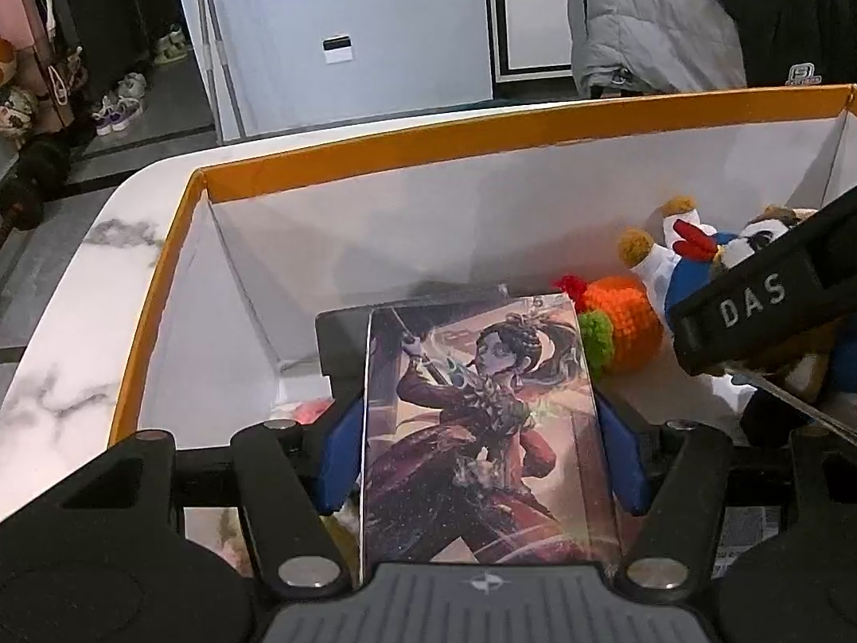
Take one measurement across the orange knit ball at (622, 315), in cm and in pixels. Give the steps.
True size ~ 4.2 cm
Endpoints: (609, 277), (641, 368)
Size in the image = sqrt((641 - 609)**2 + (368 - 277)**2) = 96 px
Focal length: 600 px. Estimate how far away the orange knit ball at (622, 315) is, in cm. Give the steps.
Depth = focal length * true size / size in the image = 600 * 4.2 / 96 = 26.2 cm
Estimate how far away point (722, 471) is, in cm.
8.4
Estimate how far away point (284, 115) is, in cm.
179.9
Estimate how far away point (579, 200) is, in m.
0.25
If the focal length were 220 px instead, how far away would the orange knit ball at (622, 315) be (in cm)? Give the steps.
Depth = focal length * true size / size in the image = 220 * 4.2 / 96 = 9.6 cm
